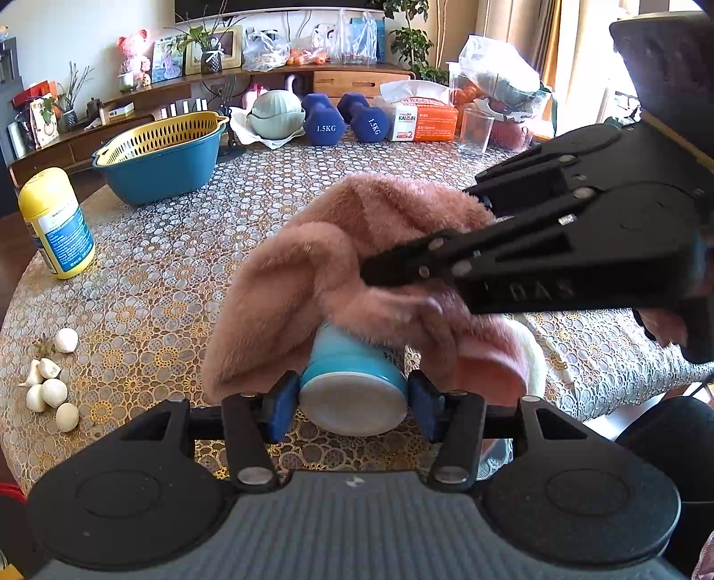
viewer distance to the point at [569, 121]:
139.0 cm
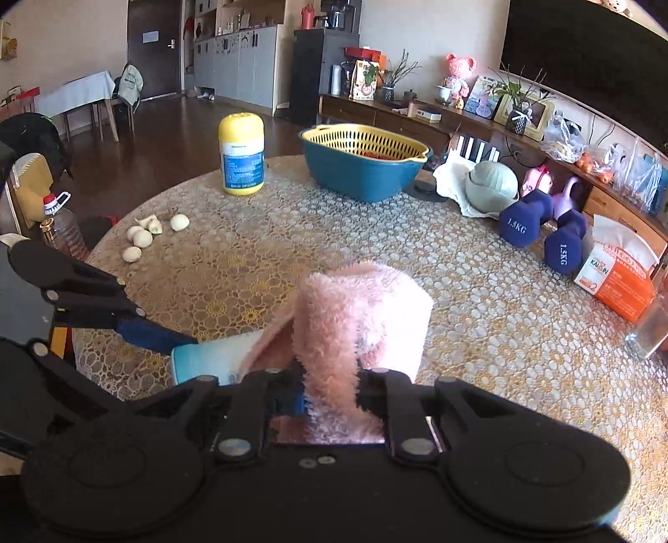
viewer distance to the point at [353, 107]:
201.8 cm
